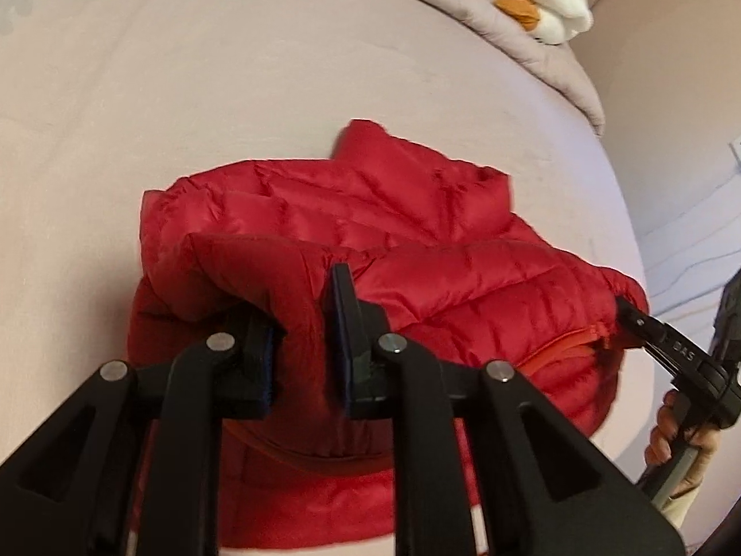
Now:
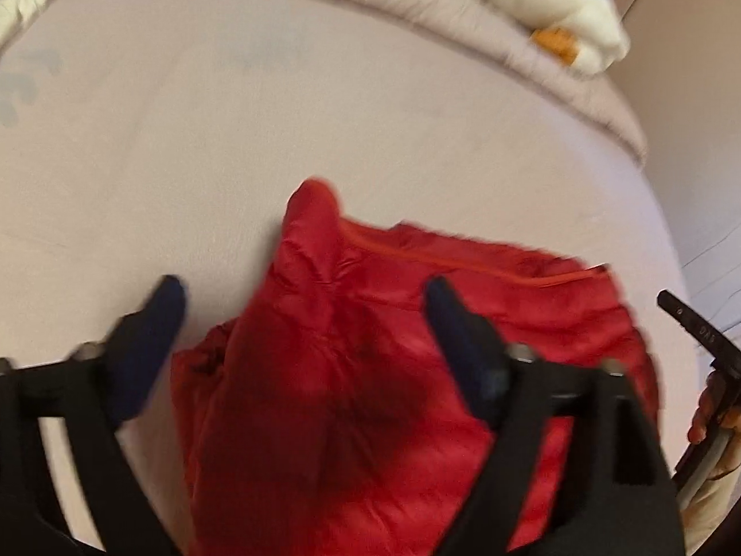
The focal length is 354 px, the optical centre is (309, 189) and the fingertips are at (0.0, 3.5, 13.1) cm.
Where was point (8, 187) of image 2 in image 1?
[1, 82]
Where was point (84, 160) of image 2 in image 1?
[72, 60]
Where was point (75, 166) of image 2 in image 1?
[64, 65]
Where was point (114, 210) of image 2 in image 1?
[97, 98]
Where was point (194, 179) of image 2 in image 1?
[167, 78]
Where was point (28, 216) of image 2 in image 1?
[19, 103]
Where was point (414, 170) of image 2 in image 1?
[364, 89]
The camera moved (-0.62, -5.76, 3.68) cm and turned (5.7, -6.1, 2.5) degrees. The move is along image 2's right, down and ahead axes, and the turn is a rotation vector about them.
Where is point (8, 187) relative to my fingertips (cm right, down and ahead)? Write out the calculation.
Same point in image 1: (1, 82)
Lens distortion: too large to triangulate
Estimated depth ≈ 20.7 cm
Right of the camera ≈ -24.2 cm
Down from the camera ≈ -0.1 cm
From the fingertips = (right, down, depth) - fingertips = (-24.2, -0.1, 20.7) - (0.0, 3.5, 13.1) = (-24.2, -3.6, 7.6) cm
Between the fingers? no
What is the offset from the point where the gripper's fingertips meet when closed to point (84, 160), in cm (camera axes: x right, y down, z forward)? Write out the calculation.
Same point in image 1: (72, 60)
Lens distortion: too large to triangulate
Estimated depth ≈ 24.2 cm
Right of the camera ≈ -18.1 cm
Down from the camera ≈ -2.3 cm
From the fingertips = (right, down, depth) - fingertips = (-18.1, -2.3, 24.2) - (0.0, 3.5, 13.1) = (-18.1, -5.8, 11.1) cm
Between the fingers? no
